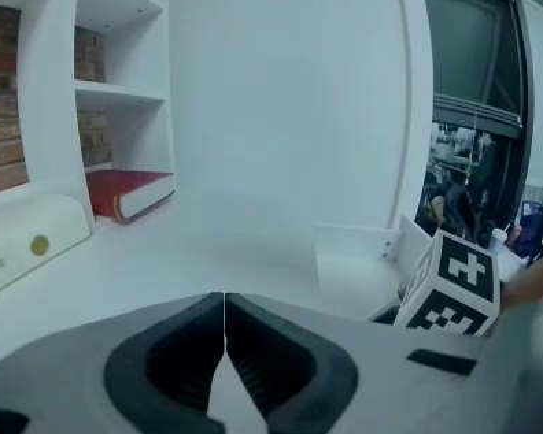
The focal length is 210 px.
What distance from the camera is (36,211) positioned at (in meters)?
0.172

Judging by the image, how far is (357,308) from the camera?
37.8cm

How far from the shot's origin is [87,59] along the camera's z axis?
14.69 inches

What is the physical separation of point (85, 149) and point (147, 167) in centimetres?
24.8

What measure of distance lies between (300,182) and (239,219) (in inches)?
19.81

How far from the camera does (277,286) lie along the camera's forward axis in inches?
9.21

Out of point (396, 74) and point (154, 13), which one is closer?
point (154, 13)

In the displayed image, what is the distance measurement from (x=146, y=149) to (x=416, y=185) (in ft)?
3.199

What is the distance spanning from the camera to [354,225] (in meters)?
0.880

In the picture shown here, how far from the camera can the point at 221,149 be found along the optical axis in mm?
810

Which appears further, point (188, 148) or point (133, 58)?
point (188, 148)

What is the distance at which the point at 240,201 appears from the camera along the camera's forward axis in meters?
0.474

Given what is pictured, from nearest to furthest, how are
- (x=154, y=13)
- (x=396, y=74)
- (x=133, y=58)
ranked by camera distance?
(x=154, y=13) < (x=133, y=58) < (x=396, y=74)

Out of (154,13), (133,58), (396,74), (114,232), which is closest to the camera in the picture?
(114,232)

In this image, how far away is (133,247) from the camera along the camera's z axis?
0.260m

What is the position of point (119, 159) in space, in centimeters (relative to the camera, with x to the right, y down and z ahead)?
(-45.4, -17.0, 50.1)

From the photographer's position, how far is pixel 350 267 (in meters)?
0.492

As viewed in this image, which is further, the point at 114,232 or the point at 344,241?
the point at 344,241

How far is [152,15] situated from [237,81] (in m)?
0.405

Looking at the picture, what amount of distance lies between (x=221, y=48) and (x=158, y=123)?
18.86 inches

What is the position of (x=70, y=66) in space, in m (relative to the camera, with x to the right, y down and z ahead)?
(-0.290, -0.225, 0.166)

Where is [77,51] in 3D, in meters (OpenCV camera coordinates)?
(-0.565, -0.505, 0.329)

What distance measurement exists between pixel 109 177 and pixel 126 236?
21.9 cm
